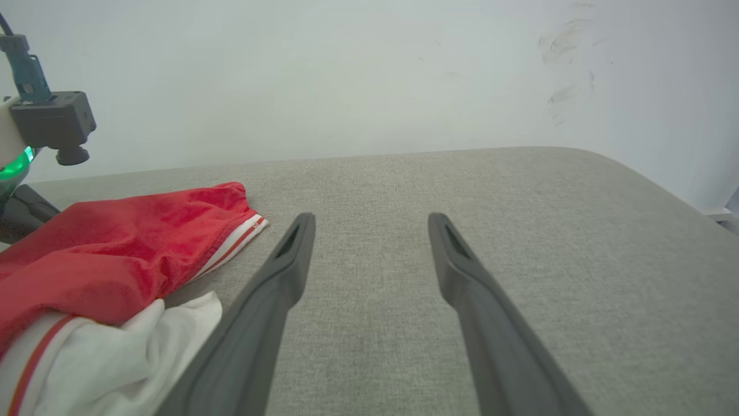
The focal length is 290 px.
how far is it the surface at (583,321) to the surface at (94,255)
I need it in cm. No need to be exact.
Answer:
29 cm
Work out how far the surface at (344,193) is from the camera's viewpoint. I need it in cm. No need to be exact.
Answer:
29 cm
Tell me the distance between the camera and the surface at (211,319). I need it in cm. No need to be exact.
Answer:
17 cm
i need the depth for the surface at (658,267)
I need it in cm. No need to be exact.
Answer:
19 cm
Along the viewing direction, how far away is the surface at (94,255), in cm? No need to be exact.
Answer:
16 cm
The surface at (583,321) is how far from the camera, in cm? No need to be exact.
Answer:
16 cm
